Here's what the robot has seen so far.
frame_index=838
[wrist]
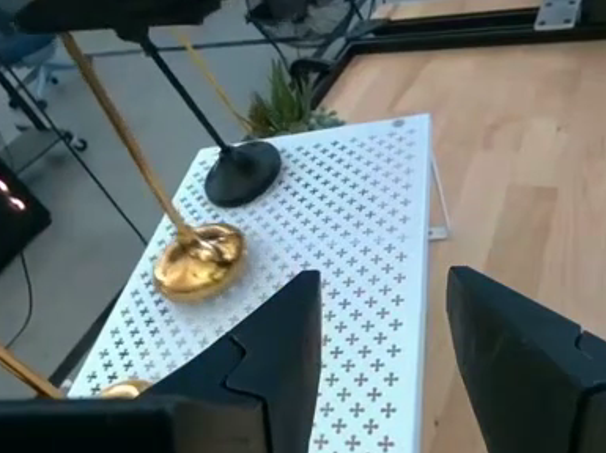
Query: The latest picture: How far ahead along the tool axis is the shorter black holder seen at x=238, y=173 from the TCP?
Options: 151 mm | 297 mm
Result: 297 mm
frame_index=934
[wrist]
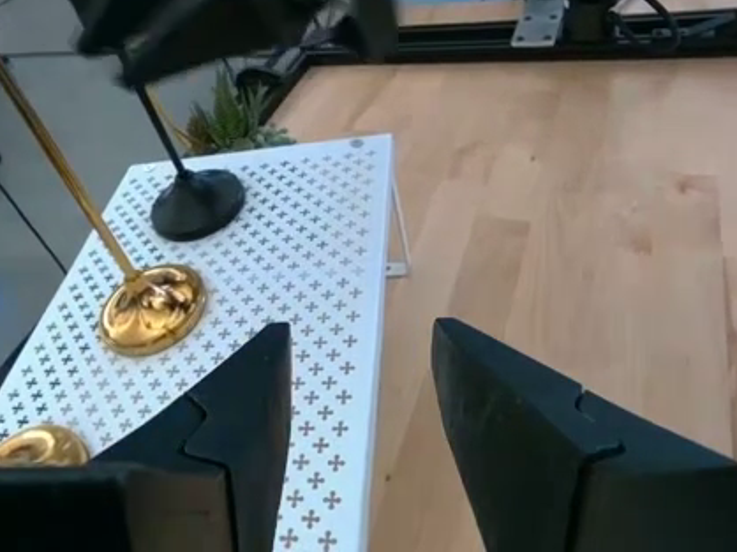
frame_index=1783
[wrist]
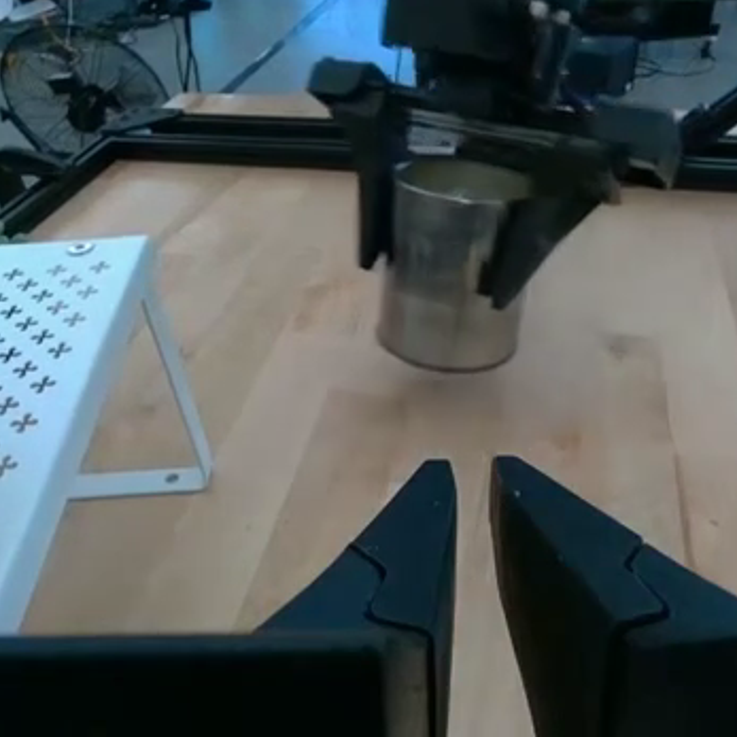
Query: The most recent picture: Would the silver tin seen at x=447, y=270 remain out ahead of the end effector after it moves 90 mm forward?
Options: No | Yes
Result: Yes
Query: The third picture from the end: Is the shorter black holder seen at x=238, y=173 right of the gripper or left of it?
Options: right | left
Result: left
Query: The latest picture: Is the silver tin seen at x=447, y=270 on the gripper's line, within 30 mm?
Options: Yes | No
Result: Yes
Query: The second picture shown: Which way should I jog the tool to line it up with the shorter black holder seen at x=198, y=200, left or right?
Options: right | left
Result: left
